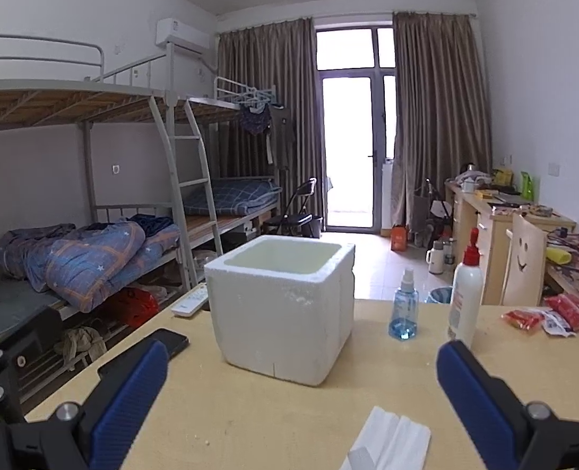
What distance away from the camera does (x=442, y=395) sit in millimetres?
364

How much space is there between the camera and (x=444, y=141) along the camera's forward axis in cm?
323.9

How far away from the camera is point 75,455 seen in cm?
4.7

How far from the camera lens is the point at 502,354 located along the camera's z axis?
42.3 centimetres

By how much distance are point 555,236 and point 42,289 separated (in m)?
2.384

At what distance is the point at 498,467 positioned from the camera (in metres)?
0.055

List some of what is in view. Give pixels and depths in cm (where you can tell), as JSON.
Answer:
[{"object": "wooden table", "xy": [258, 438], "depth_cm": 32.5}, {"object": "white foam box", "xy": [282, 306], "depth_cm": 39.5}, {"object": "lotion pump bottle", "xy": [464, 296], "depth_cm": 42.5}, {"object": "black phone", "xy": [166, 341]}, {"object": "folded white cloth", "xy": [388, 455], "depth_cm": 27.3}, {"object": "blue spray bottle", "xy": [403, 311], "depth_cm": 50.0}]

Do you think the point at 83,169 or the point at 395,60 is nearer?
the point at 83,169

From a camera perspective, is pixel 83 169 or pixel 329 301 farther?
pixel 83 169

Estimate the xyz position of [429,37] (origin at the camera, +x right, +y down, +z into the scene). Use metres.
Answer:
(1.580, -2.301, 2.991)

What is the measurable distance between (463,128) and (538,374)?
11.477ft

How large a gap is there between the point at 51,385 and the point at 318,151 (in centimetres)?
347.4

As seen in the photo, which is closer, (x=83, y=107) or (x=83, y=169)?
(x=83, y=107)

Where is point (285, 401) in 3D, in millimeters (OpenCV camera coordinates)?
(-7, 218, 388)

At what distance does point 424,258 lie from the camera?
2.996 m

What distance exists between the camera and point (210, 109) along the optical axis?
106.04 inches

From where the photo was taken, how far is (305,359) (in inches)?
15.87

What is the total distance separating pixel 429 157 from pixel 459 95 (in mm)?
838
